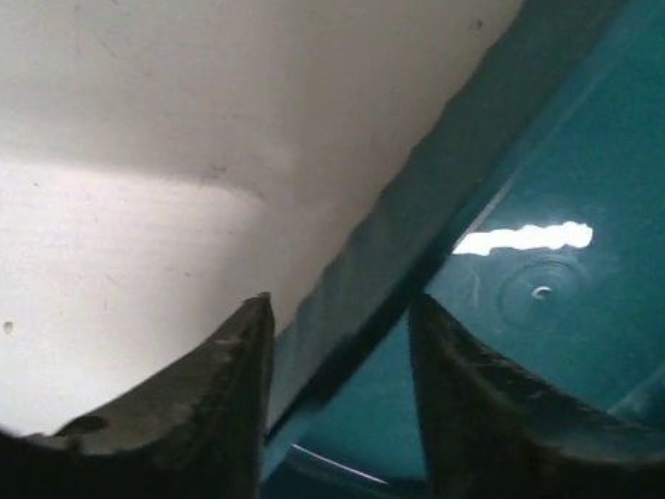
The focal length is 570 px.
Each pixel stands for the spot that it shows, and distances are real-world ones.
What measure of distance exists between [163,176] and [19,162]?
0.137 ft

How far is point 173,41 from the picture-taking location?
0.14 meters

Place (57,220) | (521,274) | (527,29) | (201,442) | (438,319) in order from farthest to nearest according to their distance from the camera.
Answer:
1. (521,274)
2. (57,220)
3. (527,29)
4. (438,319)
5. (201,442)

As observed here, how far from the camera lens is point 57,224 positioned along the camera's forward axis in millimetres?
172

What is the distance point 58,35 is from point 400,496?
212mm

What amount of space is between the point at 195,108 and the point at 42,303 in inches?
3.48

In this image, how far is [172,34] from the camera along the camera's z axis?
0.14m

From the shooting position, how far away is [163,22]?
14.3 cm

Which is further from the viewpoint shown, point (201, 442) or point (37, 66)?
point (37, 66)

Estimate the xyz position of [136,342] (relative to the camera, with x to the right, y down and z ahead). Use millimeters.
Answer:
(-69, 33, 200)

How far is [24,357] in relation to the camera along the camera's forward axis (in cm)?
20.0

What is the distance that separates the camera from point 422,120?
0.16 metres

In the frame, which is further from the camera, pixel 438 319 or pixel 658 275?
pixel 658 275

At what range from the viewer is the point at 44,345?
198mm

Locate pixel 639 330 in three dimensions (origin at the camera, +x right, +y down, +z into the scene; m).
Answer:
(0.112, 0.030, 0.215)

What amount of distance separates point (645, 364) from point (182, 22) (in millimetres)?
205

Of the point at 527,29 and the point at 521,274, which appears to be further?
the point at 521,274

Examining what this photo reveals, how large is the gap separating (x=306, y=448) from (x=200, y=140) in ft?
0.43

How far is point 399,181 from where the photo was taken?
0.17 metres

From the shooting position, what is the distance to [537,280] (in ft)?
0.65

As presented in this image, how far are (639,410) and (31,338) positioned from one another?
22.7 cm

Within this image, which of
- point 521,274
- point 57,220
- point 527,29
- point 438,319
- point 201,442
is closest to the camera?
point 201,442

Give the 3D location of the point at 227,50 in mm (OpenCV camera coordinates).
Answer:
(-28, -53, 148)
